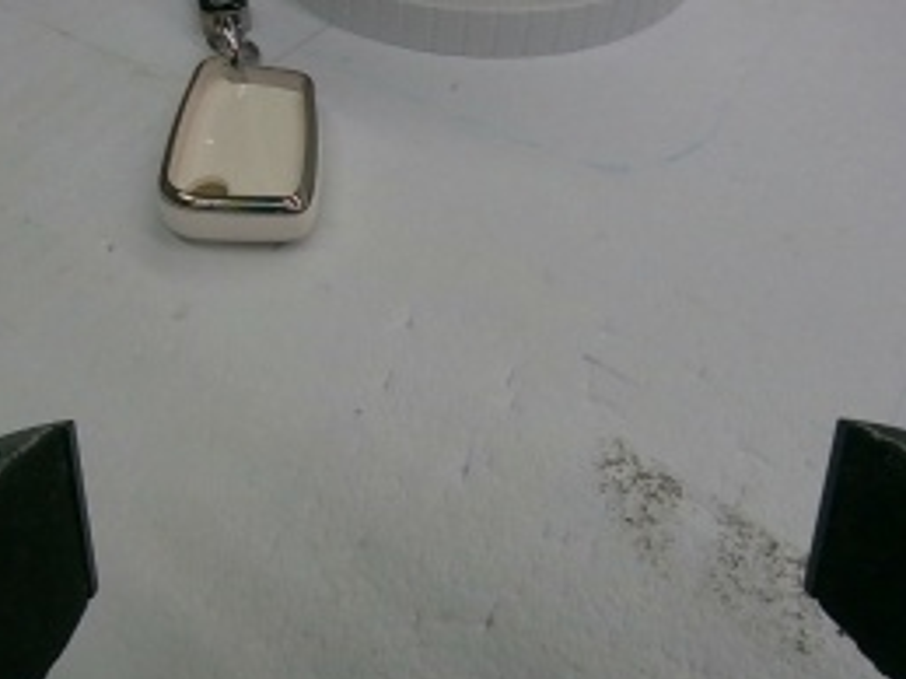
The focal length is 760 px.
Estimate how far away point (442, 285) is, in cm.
19.1
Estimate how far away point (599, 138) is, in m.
0.22
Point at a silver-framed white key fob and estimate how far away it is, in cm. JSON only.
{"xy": [239, 148], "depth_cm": 20.4}
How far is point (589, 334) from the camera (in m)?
0.18
